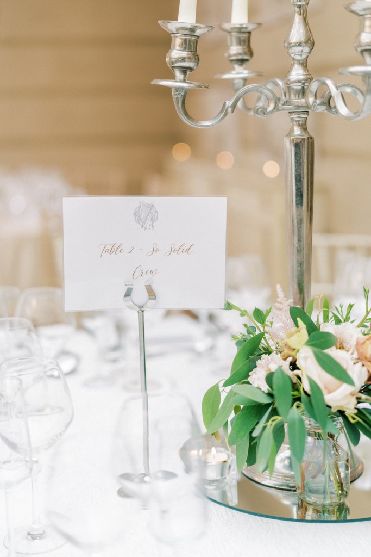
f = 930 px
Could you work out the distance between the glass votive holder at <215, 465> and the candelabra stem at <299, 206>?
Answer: 28 cm
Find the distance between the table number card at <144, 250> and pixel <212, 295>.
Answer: 8 cm
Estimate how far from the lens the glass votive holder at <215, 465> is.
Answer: 89 cm
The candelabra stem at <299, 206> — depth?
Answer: 96 cm
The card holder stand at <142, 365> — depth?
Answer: 90 cm
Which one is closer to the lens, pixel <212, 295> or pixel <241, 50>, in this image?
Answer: Pixel <212, 295>
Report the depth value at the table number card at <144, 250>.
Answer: 89 cm
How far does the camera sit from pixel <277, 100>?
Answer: 95 cm
